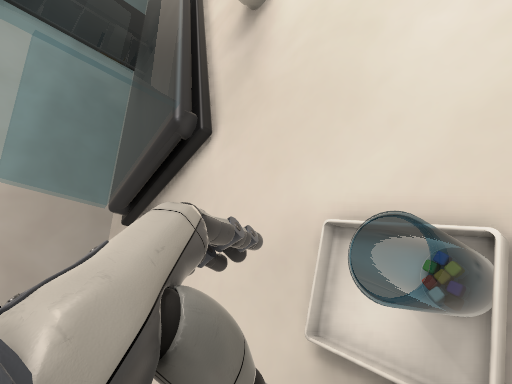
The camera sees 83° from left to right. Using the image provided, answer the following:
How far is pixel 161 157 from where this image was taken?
757 mm

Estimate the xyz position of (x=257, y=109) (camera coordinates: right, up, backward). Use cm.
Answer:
(0.3, 16.3, -57.1)

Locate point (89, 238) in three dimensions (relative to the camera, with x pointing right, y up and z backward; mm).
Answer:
(-923, -258, -1604)

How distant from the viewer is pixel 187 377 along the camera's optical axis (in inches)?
3.47

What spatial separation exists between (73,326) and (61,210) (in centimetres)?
183.5

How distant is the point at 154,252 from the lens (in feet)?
0.32

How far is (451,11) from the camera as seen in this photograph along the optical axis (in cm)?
31.7

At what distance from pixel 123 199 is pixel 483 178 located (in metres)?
0.87

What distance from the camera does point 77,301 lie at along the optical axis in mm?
70

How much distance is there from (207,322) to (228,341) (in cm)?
1.0

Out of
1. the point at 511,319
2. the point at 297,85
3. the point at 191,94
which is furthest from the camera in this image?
the point at 191,94

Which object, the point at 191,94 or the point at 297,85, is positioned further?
the point at 191,94

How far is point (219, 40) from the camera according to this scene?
2.827 ft

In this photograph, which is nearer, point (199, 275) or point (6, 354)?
point (6, 354)

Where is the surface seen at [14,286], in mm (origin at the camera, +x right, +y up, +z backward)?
(-1072, -420, -1284)

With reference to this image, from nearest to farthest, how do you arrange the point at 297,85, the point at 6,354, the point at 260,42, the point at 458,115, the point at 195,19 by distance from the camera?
1. the point at 6,354
2. the point at 458,115
3. the point at 297,85
4. the point at 260,42
5. the point at 195,19

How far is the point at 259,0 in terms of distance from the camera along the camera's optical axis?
2.287ft

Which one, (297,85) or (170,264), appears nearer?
(170,264)

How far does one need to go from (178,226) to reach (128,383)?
58 millimetres

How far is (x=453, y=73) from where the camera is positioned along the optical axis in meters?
0.29

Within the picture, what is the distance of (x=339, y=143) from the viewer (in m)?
0.38

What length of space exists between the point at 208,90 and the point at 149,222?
73.3 cm
